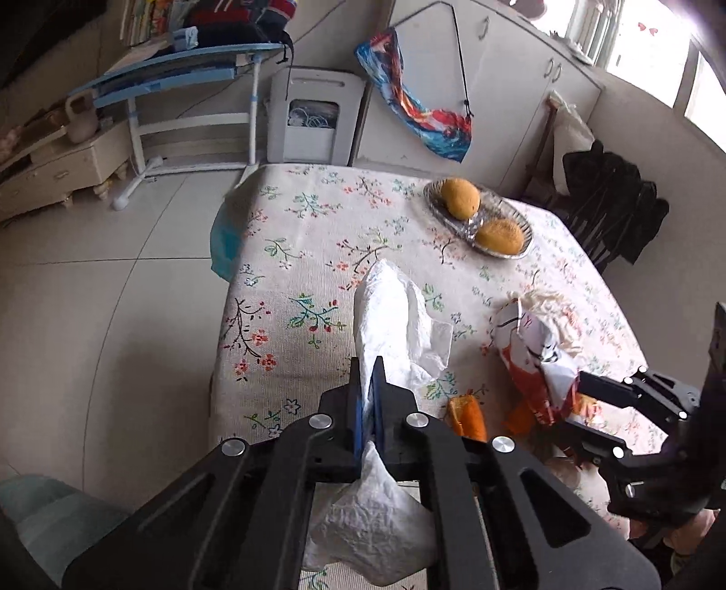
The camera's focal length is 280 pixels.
What distance is the crumpled white tissue at pixel x=394, y=312 from the camera at? No need to be exact. 14 centimeters or so.
Point x=422, y=62 — depth? No need to be exact. It's 76 centimeters away.
Quick one: point x=365, y=331 or point x=408, y=111, which is farther out from the camera? Point x=408, y=111 is deeper.
What's the distance from my viewpoint to point x=414, y=461? No need to be exact. About 7 centimeters.
